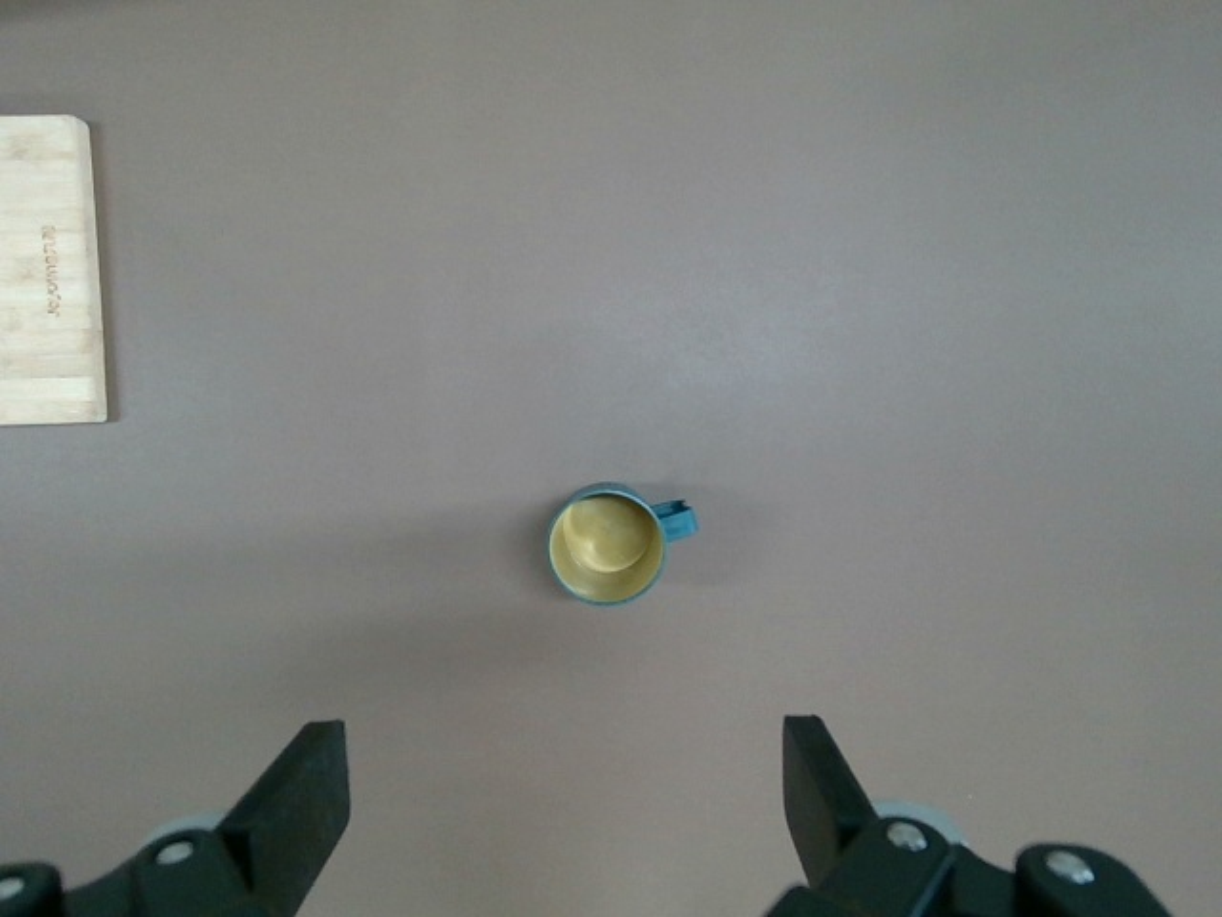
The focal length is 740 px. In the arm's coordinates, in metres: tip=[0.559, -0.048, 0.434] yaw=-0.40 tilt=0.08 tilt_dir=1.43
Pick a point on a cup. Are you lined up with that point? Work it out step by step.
Cup: at (608, 535)
Going straight down, the gripper lands at: (608, 515)
Error right in the image ≈ -0.001 m
Error up in the image ≈ -0.017 m
Image right, in the arm's axes = (cos(yaw), sin(yaw)) = (cos(-0.40), sin(-0.40)) = (0.921, -0.389)
Image up, in the arm's axes = (-sin(yaw), cos(yaw)) = (0.389, 0.921)
Move = error right * image right + error up * image up = -0.001 * (0.921, -0.389) + (-0.017) * (0.389, 0.921) = (-0.008, -0.015) m
New position = tip + move = (0.559, -0.048) + (-0.008, -0.015) = (0.551, -0.063) m
Distance to move = sqrt((-0.008)^2 + (-0.015)^2) = 0.017 m
Lined up (within 0.02 m)? 0.017 < 0.02, so yes
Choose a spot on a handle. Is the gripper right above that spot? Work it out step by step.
Handle: at (676, 516)
Going straight down, the gripper lands at: (608, 515)
Error right in the image ≈ 0.053 m
Error up in the image ≈ 0.000 m
Image right, in the arm's axes = (cos(yaw), sin(yaw)) = (cos(-0.40), sin(-0.40)) = (0.921, -0.389)
Image up, in the arm's axes = (-sin(yaw), cos(yaw)) = (0.389, 0.921)
Move = error right * image right + error up * image up = 0.053 * (0.921, -0.389) + 0.000 * (0.389, 0.921) = (0.049, -0.021) m
New position = tip + move = (0.559, -0.048) + (0.049, -0.021) = (0.608, -0.069) m
Distance to move = sqrt(0.049^2 + (-0.021)^2) = 0.053 m
Lined up (within 0.02 m)? 0.053 >= 0.02, so no
